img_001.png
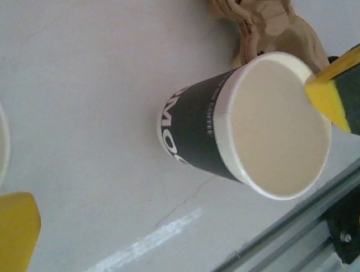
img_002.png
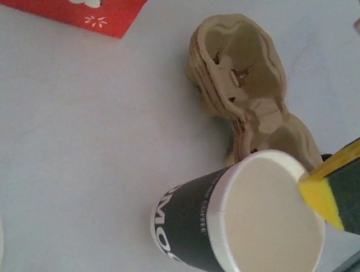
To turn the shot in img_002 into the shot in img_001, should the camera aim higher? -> No.
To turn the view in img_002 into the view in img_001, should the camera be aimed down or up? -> Down.
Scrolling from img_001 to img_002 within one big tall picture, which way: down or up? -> Up.
